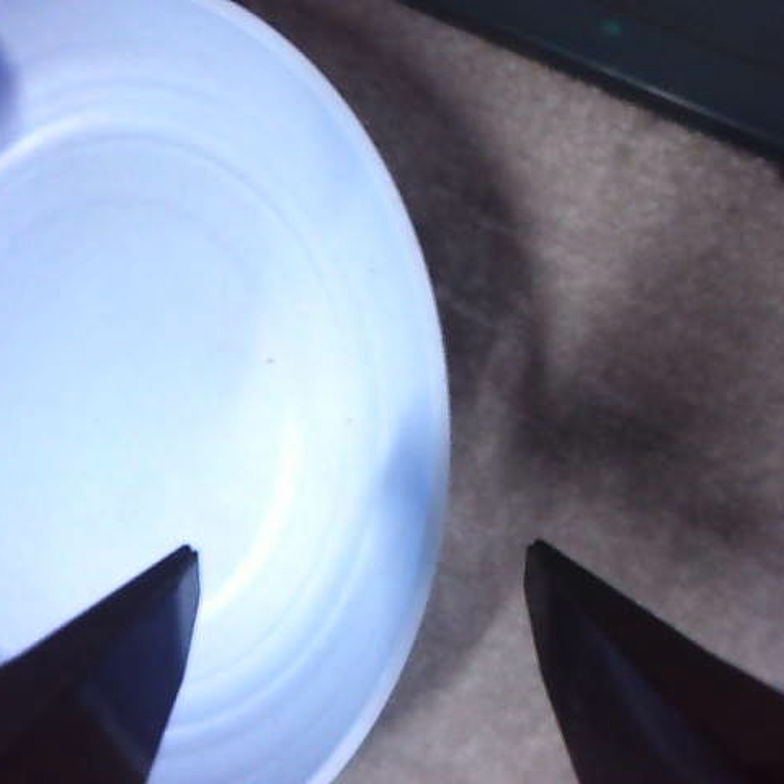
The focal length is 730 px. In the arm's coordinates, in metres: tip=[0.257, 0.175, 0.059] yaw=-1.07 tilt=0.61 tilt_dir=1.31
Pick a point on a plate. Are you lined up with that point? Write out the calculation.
Plate: pixel (118, 360)
Spot straight below the gripper: (409, 549)
Offset right in the picture ≈ -0.081 m
Offset up in the picture ≈ 0.039 m
Picture right, in the arm's axes = (cos(yaw), sin(yaw)) = (cos(-1.07), sin(-1.07)) = (0.480, -0.877)
Picture up, in the arm's axes = (-sin(yaw), cos(yaw)) = (0.877, 0.480)
Move = offset right × picture right + offset up × picture up = -0.081 × (0.480, -0.877) + 0.039 × (0.877, 0.480) = (-0.005, 0.090) m
Target = tip + move = (0.257, 0.175) + (-0.005, 0.090) = (0.252, 0.265) m
Length of the move = √((-0.005)² + 0.090²) = 0.090 m
Lined up (within 0.02 m)? 0.090 ≥ 0.02, so no
